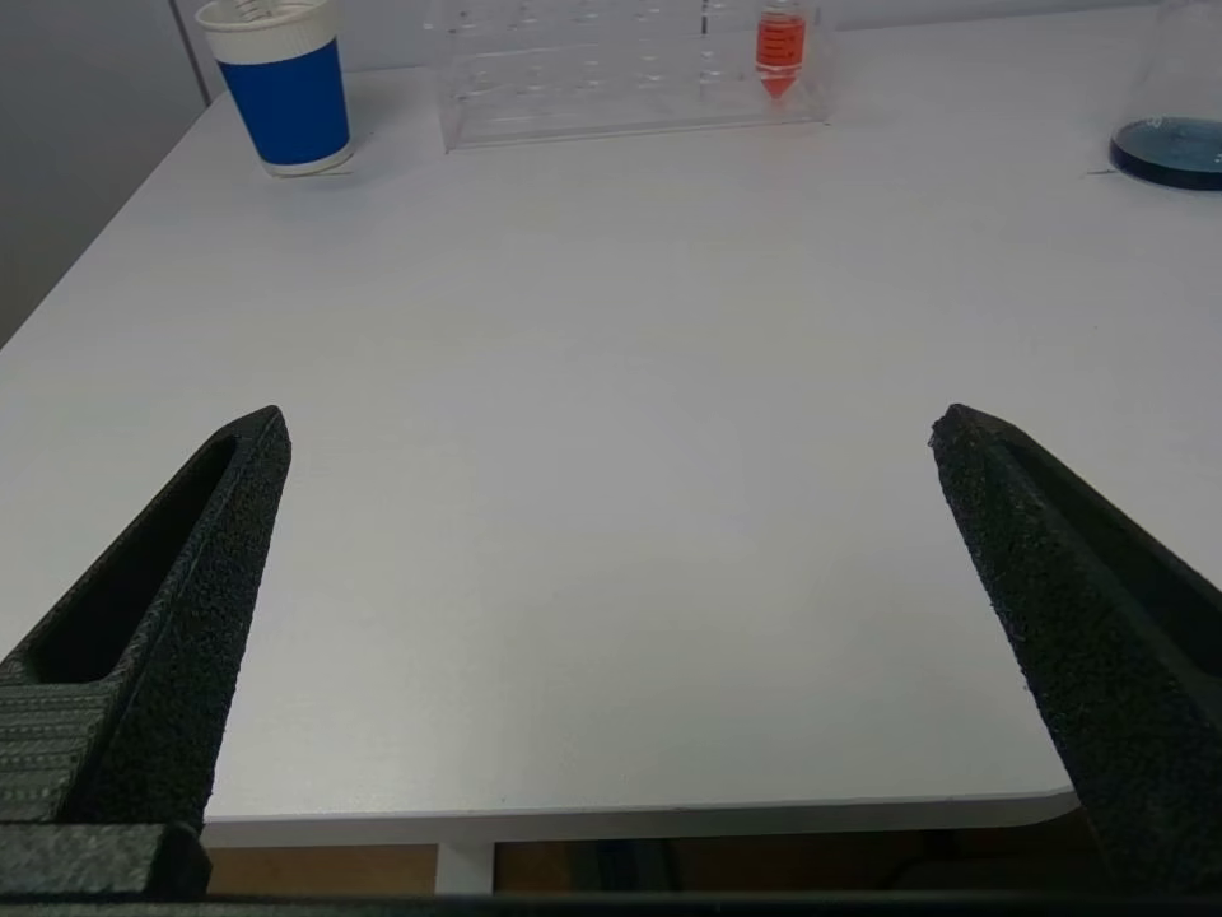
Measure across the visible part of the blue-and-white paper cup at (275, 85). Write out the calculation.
Actual span ≈ 6.6 cm
Edges: (230, 91), (341, 78)
Span in pixels = √((341 - 230)² + (91 - 78)²) = 112 px
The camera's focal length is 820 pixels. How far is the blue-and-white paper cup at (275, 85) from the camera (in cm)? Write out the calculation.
Depth = focal length · actual span / span in pixels = 820 · 6.6 / 112 = 48.3 cm
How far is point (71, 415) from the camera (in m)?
0.357
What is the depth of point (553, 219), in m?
0.449
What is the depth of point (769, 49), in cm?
49.6
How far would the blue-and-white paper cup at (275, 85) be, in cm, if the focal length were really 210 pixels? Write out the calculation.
Depth = focal length · actual span / span in pixels = 210 · 6.6 / 112 = 12.4 cm
